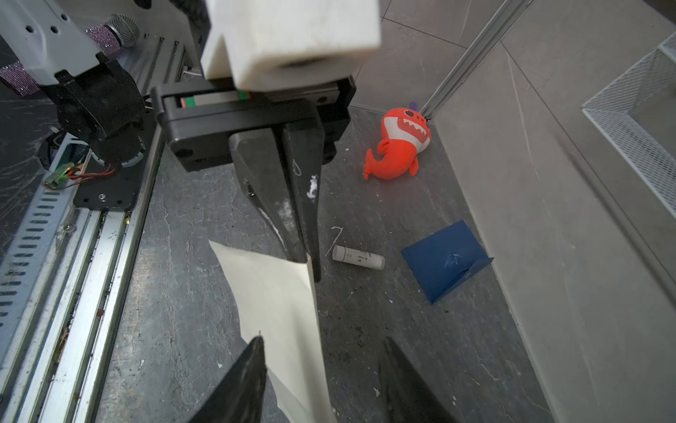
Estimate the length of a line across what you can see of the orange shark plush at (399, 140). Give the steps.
True span ≈ 17.5 cm
Opposite edges: (384, 178), (413, 110)
Span in pixels = √((413 - 384)² + (178 - 110)²) = 74 px
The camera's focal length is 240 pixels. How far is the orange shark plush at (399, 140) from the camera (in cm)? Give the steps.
Depth = focal length · true span / span in pixels = 240 · 17.5 / 74 = 56.8 cm
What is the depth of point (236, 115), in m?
0.115
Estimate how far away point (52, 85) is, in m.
0.258
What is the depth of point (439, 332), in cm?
43.8
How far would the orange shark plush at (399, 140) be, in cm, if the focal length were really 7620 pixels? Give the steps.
Depth = focal length · true span / span in pixels = 7620 · 17.5 / 74 = 1802.0 cm
